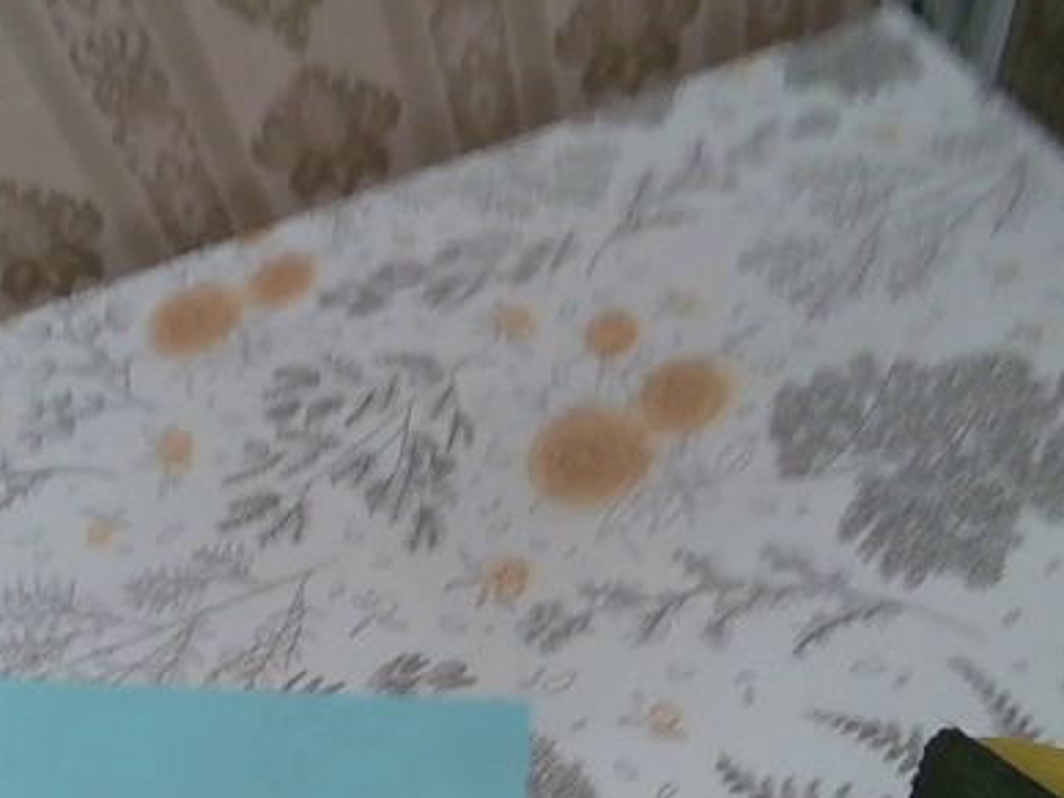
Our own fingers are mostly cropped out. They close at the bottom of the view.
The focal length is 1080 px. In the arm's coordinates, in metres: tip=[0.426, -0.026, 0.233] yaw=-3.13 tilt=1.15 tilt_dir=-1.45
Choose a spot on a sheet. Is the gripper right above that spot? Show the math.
Sheet: pixel (755, 420)
Going straight down, the gripper lands: below the picture
Offset right in the picture: about 0.077 m
Offset up in the picture: about 0.190 m
Picture right, in the arm's axes = (cos(yaw), sin(yaw)) = (cos(-3.13), sin(-3.13)) = (-1.000, -0.012)
Picture up, in the arm's axes = (-sin(yaw), cos(yaw)) = (0.012, -1.000)
Move = offset right * picture right + offset up * picture up = 0.077 * (-1.000, -0.012) + 0.190 * (0.012, -1.000) = (-0.075, -0.191) m
Target = tip + move = (0.426, -0.026) + (-0.075, -0.191) = (0.351, -0.217) m
Length of the move = sqrt((-0.075)^2 + (-0.191)^2) = 0.205 m
Lined up (within 0.02 m)? 0.205 >= 0.02, so no
